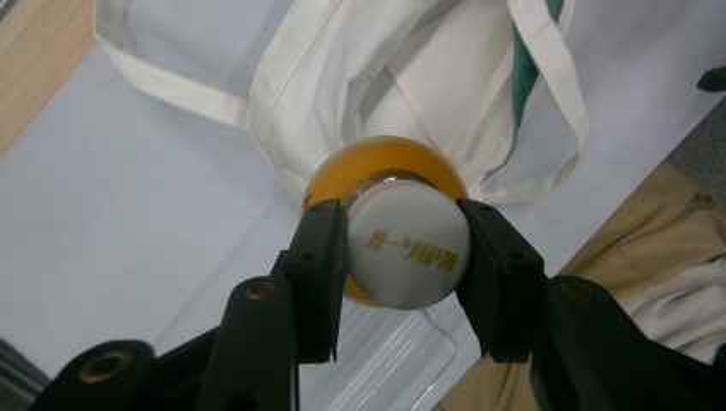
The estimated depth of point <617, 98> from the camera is 37.7 cm.
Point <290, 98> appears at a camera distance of 34.4 cm.
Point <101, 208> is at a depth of 37.3 cm.
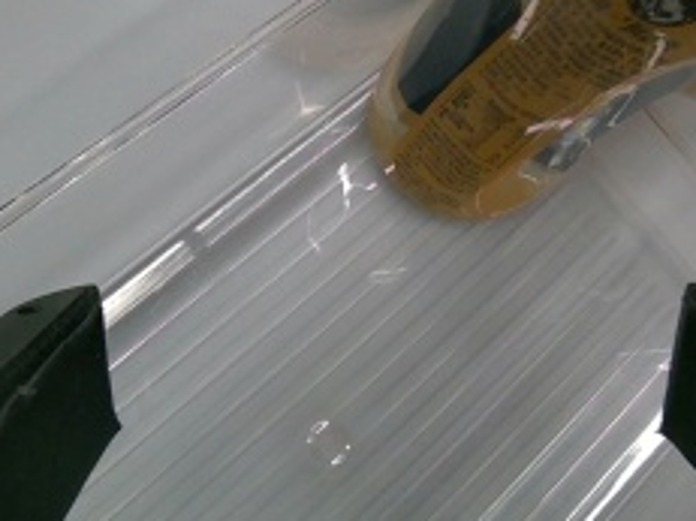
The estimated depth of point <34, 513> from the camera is 7.3 cm.
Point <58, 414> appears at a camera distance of 7.9 cm.
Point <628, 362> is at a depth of 21.0 cm.
